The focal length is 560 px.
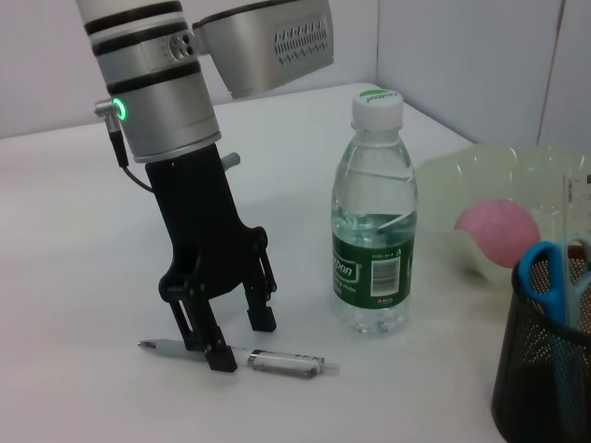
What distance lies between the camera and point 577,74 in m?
0.539

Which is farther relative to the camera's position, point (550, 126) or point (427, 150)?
point (427, 150)

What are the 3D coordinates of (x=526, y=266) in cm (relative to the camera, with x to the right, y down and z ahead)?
(12.7, 2.5, 31.3)

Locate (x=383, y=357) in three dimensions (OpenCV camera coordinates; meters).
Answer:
(0.064, 0.098, 0.408)

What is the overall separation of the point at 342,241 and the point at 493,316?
14.5 centimetres

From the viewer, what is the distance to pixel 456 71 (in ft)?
2.376

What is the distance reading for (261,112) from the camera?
2.809ft

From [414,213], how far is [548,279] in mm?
94

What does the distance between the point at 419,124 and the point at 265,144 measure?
0.714 ft

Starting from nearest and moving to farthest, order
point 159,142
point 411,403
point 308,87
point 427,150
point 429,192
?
point 159,142 < point 411,403 < point 429,192 < point 427,150 < point 308,87

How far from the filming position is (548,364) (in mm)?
295

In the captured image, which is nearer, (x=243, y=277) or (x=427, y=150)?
(x=243, y=277)

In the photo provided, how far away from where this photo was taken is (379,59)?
92.6 cm

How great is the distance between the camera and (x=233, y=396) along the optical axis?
0.382 metres

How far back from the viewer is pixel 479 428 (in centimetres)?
35.2

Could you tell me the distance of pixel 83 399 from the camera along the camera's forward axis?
1.266 feet

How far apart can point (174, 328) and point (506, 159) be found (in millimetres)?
366

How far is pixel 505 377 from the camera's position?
0.334 m

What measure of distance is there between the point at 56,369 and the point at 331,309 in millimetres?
208

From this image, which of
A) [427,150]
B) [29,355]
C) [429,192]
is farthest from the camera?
[427,150]

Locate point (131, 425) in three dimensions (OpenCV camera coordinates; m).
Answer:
(-0.105, 0.131, 0.365)

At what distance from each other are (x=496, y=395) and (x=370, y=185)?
153 millimetres

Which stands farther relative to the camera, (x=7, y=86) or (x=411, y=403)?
(x=7, y=86)
